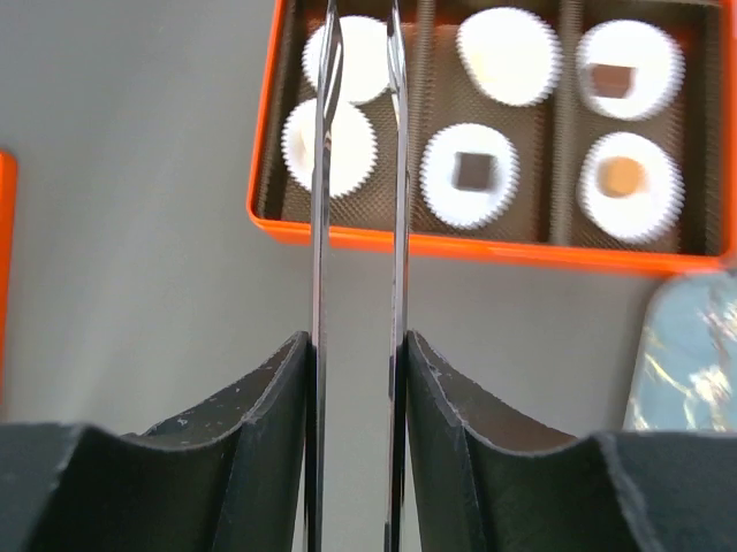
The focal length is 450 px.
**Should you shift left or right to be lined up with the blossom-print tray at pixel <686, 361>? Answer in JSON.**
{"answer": "right"}

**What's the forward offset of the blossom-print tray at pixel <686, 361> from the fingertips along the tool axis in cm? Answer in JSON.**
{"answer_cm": 8.1}

